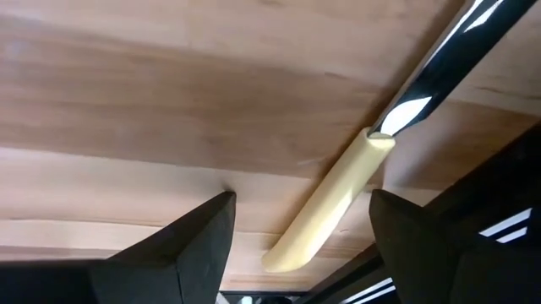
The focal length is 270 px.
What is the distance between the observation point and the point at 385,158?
0.088 meters

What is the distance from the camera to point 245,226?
121 millimetres

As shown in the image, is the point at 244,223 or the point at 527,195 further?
the point at 244,223

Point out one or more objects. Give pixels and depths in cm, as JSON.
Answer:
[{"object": "knife", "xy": [325, 207], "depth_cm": 9.6}]

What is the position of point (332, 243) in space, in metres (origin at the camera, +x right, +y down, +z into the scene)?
(0.032, 0.049, 0.146)

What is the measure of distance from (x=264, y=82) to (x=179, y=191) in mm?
54

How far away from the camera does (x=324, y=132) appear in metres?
0.078

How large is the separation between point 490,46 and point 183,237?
0.083 metres

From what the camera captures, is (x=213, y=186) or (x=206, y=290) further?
(x=213, y=186)

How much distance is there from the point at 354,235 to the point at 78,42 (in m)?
0.133

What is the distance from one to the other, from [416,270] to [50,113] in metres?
0.104

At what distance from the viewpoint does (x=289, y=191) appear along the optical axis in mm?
101

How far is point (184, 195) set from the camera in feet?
0.323

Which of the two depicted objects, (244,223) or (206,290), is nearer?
(206,290)

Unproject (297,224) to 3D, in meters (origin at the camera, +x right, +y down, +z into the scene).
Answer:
(0.010, 0.029, 0.109)

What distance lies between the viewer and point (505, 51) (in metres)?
0.062

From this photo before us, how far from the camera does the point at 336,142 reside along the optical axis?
0.266 feet

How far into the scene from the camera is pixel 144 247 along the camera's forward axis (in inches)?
2.41
